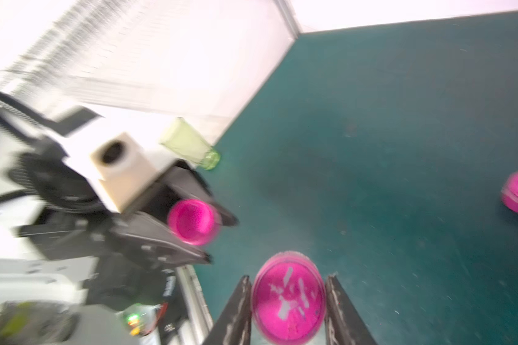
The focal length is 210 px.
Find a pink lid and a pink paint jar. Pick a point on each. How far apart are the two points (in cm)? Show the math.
Pink lid: at (193, 218), depth: about 17.7 cm
Pink paint jar: at (289, 287), depth: about 8.7 cm
Offset in the image plane: about 8.0 cm
Depth offset = 17.7 - 8.7 = 9.0 cm
Total distance = sqrt(offset in the image plane^2 + depth offset^2) = sqrt(8.0^2 + 9.0^2) = 12.0 cm
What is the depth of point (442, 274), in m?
0.24
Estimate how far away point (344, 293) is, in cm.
8.1
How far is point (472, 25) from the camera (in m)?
0.40
